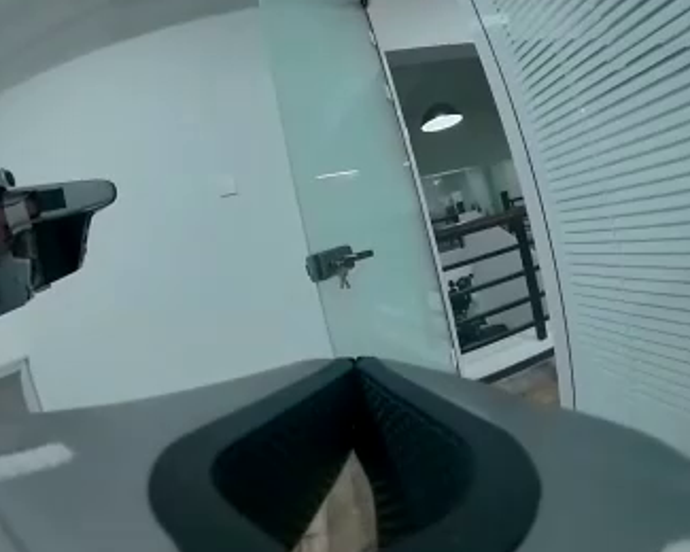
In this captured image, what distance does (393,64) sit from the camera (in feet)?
5.831

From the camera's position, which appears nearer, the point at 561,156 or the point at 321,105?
the point at 561,156

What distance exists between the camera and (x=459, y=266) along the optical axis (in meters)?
1.937

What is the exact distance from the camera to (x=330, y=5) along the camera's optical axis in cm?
107.4

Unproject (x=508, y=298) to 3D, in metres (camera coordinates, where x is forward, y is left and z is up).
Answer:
(2.070, -1.106, -0.184)

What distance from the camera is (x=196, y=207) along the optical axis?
1536 mm

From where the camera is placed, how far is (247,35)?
56.80 inches

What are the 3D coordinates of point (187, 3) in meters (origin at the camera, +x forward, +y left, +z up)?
(1.415, 1.017, 1.629)

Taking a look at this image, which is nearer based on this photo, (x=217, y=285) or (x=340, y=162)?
(x=340, y=162)

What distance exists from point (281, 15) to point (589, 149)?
3.104 feet

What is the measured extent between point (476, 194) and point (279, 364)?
10.209ft

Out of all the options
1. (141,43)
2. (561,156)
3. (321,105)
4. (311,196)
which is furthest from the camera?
(141,43)

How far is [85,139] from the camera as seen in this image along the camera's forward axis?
145.2 centimetres

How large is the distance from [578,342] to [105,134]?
2263 mm

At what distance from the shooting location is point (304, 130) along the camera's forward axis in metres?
0.842

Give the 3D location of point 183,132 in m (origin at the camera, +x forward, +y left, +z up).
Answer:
(1.489, 0.875, 0.729)

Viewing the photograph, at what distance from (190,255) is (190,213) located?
217mm

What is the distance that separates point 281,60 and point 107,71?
152.4cm

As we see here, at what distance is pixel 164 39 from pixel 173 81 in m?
0.323

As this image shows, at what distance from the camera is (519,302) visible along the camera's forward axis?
1953mm

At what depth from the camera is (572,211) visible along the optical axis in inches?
22.18

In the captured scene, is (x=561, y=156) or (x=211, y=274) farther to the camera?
(x=211, y=274)

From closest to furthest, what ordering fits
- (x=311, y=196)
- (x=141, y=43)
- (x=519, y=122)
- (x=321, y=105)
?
(x=519, y=122) → (x=311, y=196) → (x=321, y=105) → (x=141, y=43)
